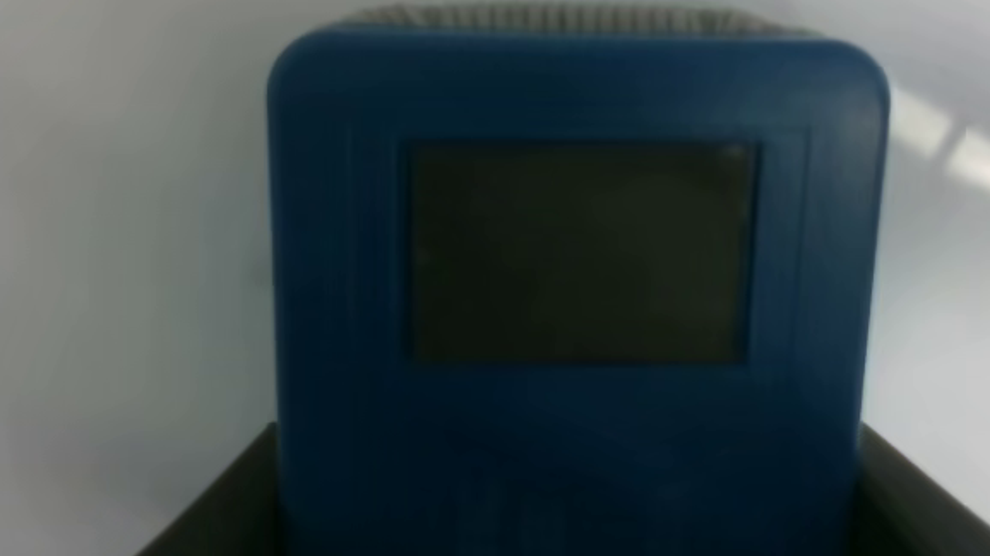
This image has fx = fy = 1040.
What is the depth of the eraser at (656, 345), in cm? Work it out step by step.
Real size ~ 5.8 cm
Endpoints: (278, 345), (865, 345)
Apparent size = 865 - 278 = 587 px
Distance from the camera = focal length * real size / apparent size = 1040 * 5.8 / 587 = 10.3 cm
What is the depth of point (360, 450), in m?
0.10
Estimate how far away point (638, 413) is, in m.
0.10
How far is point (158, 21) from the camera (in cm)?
14.0
